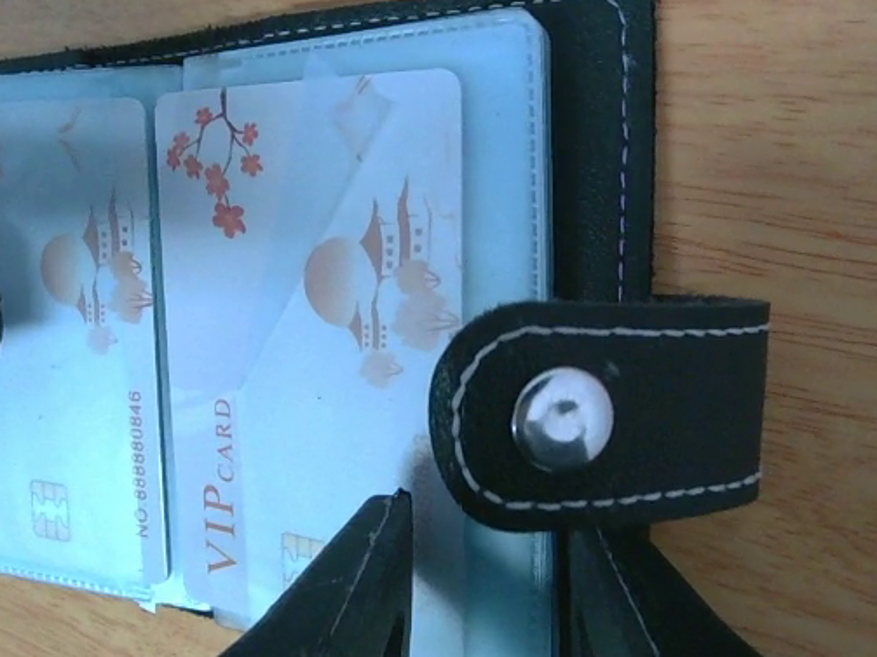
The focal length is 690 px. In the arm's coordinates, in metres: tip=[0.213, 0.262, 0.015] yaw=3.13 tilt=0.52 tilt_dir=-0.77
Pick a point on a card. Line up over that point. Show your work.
Card: at (49, 429)
Going straight down, the gripper lands at: (489, 532)
Offset right in the image ≈ -0.087 m
Offset up in the image ≈ 0.005 m
Image right, in the arm's axes = (cos(yaw), sin(yaw)) = (cos(3.13), sin(3.13)) = (-1.000, 0.012)
Image up, in the arm's axes = (-sin(yaw), cos(yaw)) = (-0.012, -1.000)
Move = offset right · image right + offset up · image up = -0.087 · (-1.000, 0.012) + 0.005 · (-0.012, -1.000) = (0.087, -0.006) m
New position = tip + move = (0.213, 0.262) + (0.087, -0.006) = (0.300, 0.256) m
Length of the move = √(0.087² + (-0.006)²) = 0.087 m
Lined up before the move (within 0.02 m)? 0.087 ≥ 0.02, so no
